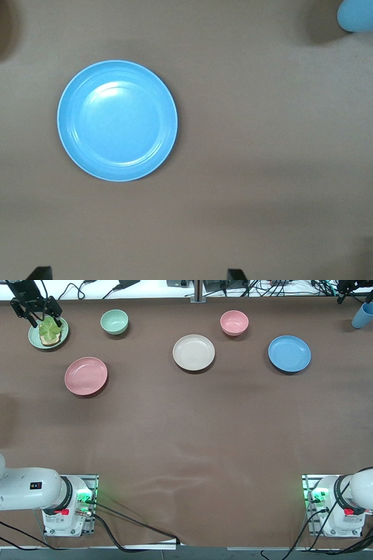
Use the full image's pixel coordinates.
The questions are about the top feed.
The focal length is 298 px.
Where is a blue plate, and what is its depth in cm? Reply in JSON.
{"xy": [118, 120], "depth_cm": 50.6}
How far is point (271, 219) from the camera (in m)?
0.546
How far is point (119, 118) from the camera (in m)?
0.505
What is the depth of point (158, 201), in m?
0.542
